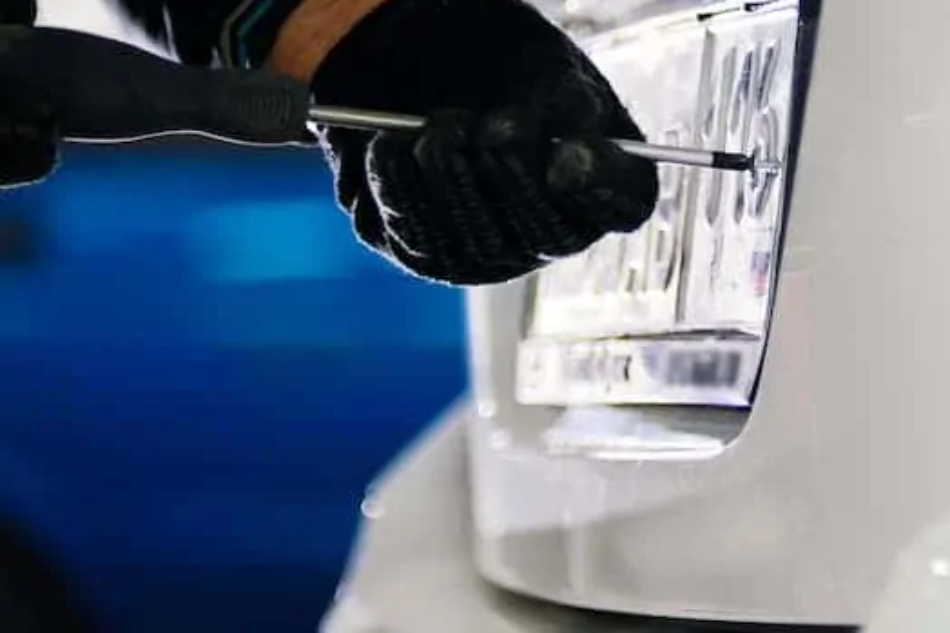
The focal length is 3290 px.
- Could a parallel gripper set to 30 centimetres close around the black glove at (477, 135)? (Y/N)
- Y
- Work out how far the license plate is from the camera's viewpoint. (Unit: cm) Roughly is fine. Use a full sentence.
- The distance from the camera to the license plate is 108 centimetres.
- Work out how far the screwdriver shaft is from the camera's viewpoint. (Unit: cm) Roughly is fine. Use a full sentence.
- The distance from the camera to the screwdriver shaft is 102 centimetres.
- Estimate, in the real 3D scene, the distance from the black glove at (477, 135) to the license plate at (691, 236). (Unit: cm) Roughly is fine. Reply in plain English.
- Straight-line distance, the black glove at (477, 135) to the license plate at (691, 236): 9 centimetres.
